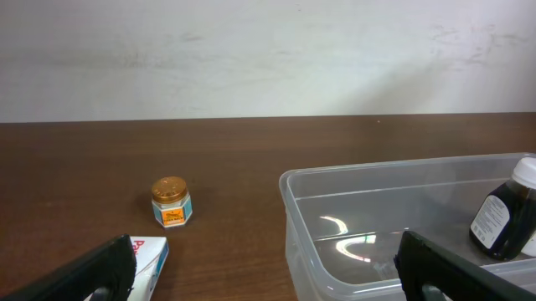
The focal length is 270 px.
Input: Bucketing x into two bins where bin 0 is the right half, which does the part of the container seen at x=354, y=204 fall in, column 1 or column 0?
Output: column 0
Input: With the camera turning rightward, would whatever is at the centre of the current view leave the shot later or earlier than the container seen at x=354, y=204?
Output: earlier
